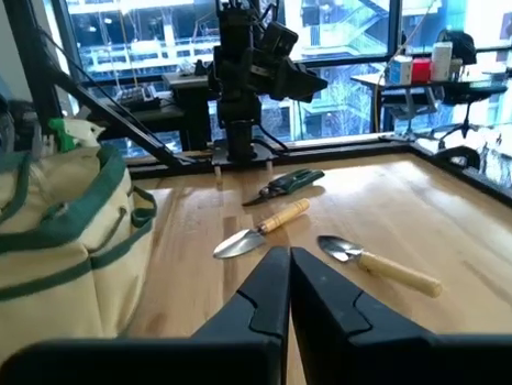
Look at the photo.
the gardening bag near (x=40, y=244) left/right from fingers - Left by 6.1 in
TCP to the gardening bag near (x=40, y=244) along tool axis - 4.4 in
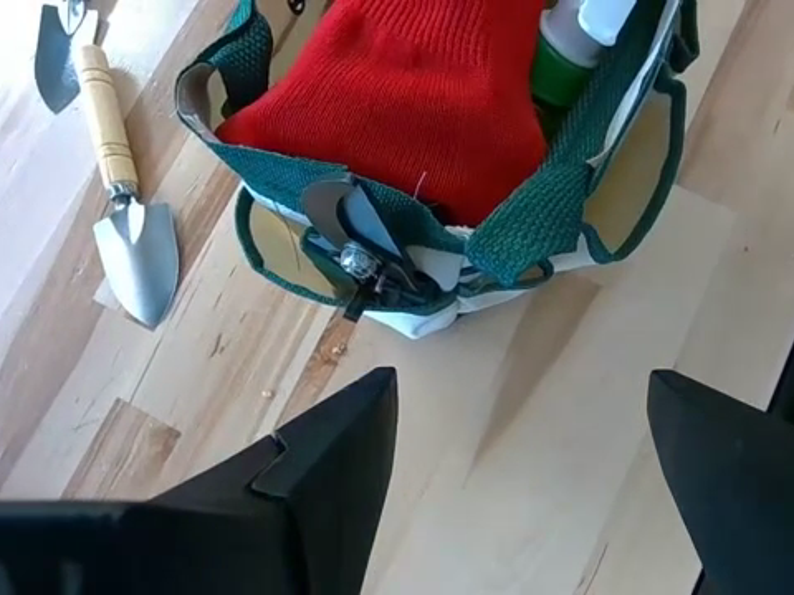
the bag near (x=535, y=232) left/right from fingers - Right by 0.2 in
TCP to the bag near (x=535, y=232) along tool axis - 1.3 in
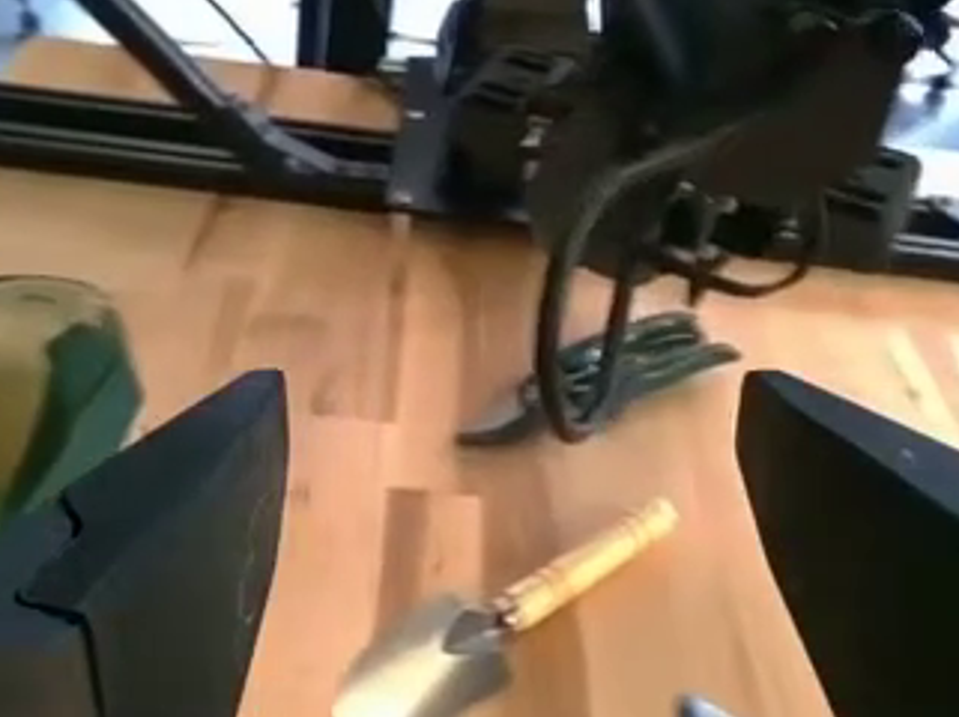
TCP to the trowel near (x=509, y=604) along tool axis - 8.8 in
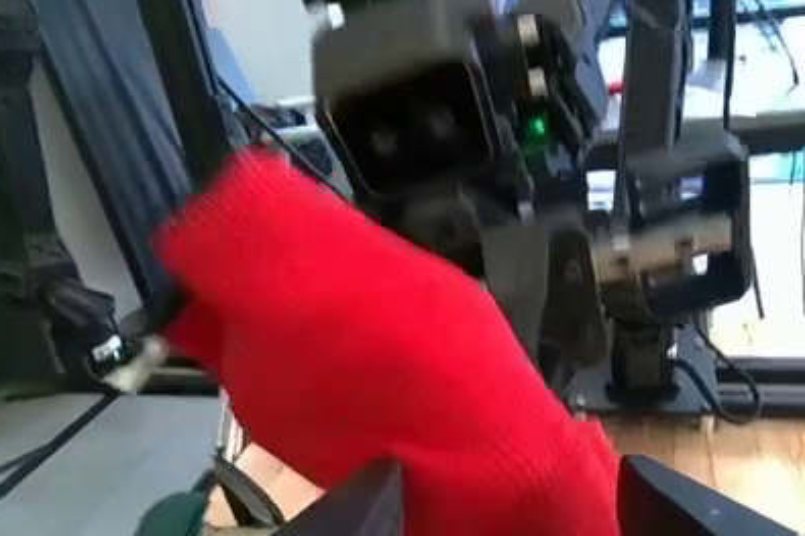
TCP to the glove near (x=404, y=386) along tool axis - 0.2 in
